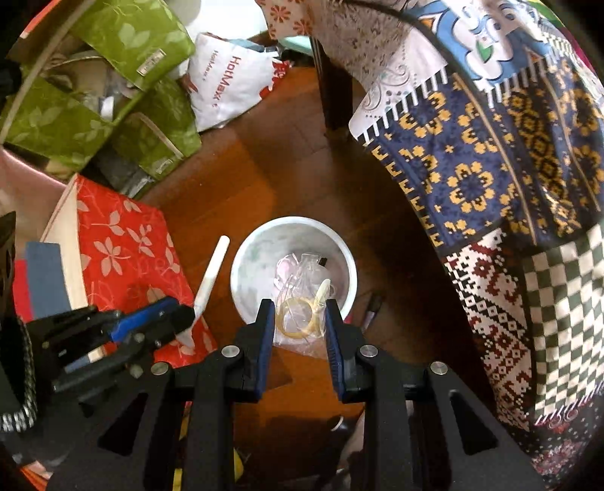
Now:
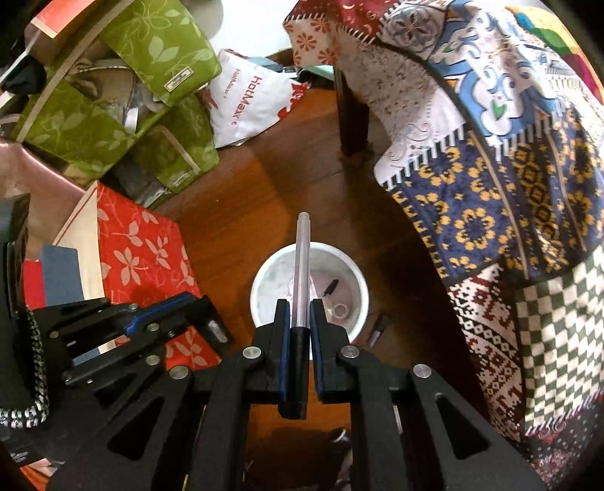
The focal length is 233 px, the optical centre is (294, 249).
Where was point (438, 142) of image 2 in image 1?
[419, 87]
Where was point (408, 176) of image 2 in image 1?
[387, 128]
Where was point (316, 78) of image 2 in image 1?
[299, 56]
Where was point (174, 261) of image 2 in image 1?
[158, 249]
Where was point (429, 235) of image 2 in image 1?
[417, 196]
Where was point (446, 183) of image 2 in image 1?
[432, 134]
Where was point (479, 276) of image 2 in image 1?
[480, 243]
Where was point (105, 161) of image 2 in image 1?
[84, 153]
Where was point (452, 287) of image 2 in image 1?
[449, 257]
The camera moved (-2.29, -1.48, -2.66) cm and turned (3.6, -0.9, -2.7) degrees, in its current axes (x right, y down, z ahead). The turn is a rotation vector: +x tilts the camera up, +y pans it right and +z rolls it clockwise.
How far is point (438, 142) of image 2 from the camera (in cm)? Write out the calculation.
Same point in image 1: (419, 87)
Lens distortion: too large to triangulate
Estimated depth ≈ 14.7 cm
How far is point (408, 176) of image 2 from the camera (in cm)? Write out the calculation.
Same point in image 1: (387, 128)
Lens distortion: too large to triangulate
Estimated depth ≈ 17.8 cm
